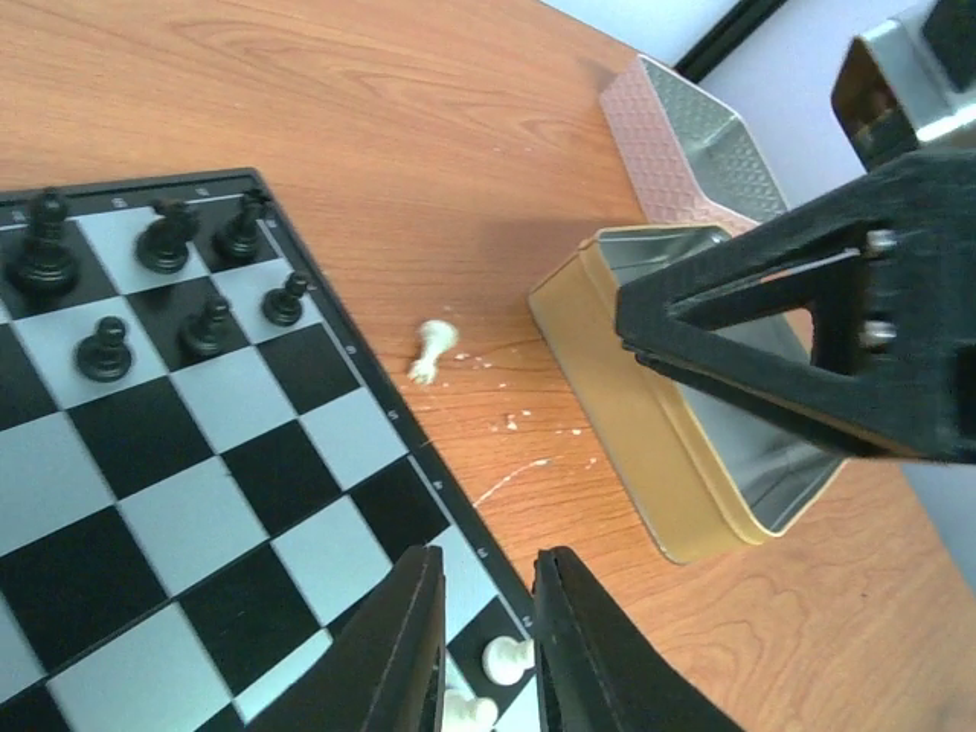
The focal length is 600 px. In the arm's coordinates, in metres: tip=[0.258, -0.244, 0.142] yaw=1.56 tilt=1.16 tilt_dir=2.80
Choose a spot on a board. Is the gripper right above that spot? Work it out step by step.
Board: at (205, 511)
Where the gripper would land: (263, 674)
Error right in the image ≈ -0.027 m
Error up in the image ≈ 0.043 m
Image right, in the arm's axes = (cos(yaw), sin(yaw)) = (cos(1.56), sin(1.56)) = (0.011, 1.000)
Image up, in the arm's axes = (-sin(yaw), cos(yaw)) = (-1.000, 0.011)
Move = error right · image right + error up · image up = -0.027 · (0.011, 1.000) + 0.043 · (-1.000, 0.011) = (-0.043, -0.027) m
Target = tip + move = (0.258, -0.244) + (-0.043, -0.027) = (0.215, -0.271) m
Length of the move = √((-0.043)² + (-0.027)²) = 0.051 m
Lined up (within 0.02 m)? 0.051 ≥ 0.02, so no
